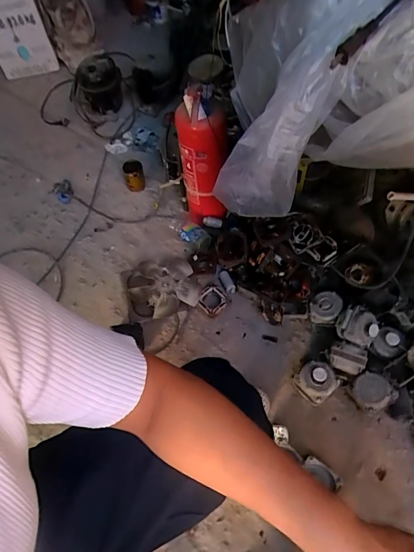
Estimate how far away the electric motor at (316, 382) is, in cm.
87.4
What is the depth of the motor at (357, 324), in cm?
87.5
